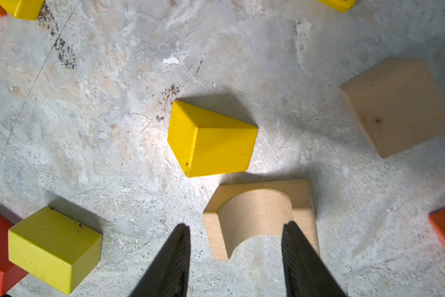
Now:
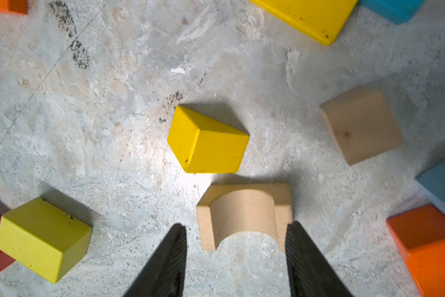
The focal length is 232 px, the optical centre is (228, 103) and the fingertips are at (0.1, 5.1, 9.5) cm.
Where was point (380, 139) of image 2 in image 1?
[420, 123]
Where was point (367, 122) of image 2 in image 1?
[402, 103]
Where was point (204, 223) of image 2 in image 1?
[213, 231]
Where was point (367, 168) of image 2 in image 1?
[402, 157]
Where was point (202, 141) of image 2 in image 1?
[202, 141]
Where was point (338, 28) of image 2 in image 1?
out of view
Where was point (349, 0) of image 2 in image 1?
out of view
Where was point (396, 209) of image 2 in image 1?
[441, 203]
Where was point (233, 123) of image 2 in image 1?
[238, 116]
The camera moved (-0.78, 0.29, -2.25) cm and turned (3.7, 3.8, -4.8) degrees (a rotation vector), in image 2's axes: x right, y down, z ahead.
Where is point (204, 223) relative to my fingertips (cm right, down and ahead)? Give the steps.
Same point in image 1: (213, 231)
Lens distortion: small
Corrected for the turn = (213, 231) rotated by (-3.7, -3.8, 4.8) degrees = (185, 250)
Parallax in y = 250 - 223 = 27 px
Pixels from centre = 250 - 103 = 147 px
Depth = (focal length × move down - pixels from centre × move ahead) / parallax = (232 × 0.29 - 147 × (-2.25)) / 27 = (67.28 - (-330.75)) / 27 = 398.03 / 27 = 14.7 cm
Right of the camera ≈ -1.5 cm
Down from the camera ≈ 7.1 cm
Offset = (right, down, depth) - fingertips = (-1.5, 7.1, 14.7) - (0.1, 5.1, 9.5) = (-1.6, 2.0, 5.2) cm
Between the fingers? no
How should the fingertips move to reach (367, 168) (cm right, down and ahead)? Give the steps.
Same point in image 1: (402, 157)
Lens distortion: small, but non-square pixels can throw off triangulation
Estimated depth ≈ 15.3 cm
Right of the camera ≈ 9.1 cm
Down from the camera ≈ 4.0 cm
Offset = (right, down, depth) - fingertips = (9.1, 4.0, 15.3) - (0.1, 5.1, 9.5) = (9.0, -1.1, 5.8) cm
Between the fingers? no
